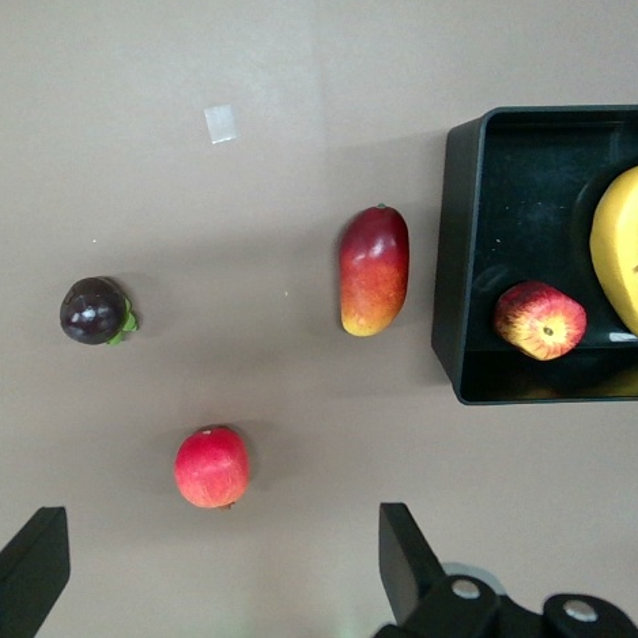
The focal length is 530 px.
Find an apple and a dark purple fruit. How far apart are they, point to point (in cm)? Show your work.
Apple: pixel (538, 319), depth ≈ 46.2 cm
Dark purple fruit: pixel (97, 317), depth ≈ 47.3 cm
Difference in the image plane ≈ 39.1 cm
Depth difference = 47.3 - 46.2 = 1.1 cm
Total distance = sqrt(difference in the image plane^2 + depth difference^2) = sqrt(39.1^2 + 1.1^2) = 39.1 cm
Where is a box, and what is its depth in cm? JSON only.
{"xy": [529, 172], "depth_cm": 49.0}
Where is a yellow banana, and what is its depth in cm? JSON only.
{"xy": [616, 242], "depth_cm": 47.2}
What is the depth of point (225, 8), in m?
0.444
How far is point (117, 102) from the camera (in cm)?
46.6
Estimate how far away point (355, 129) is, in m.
0.476
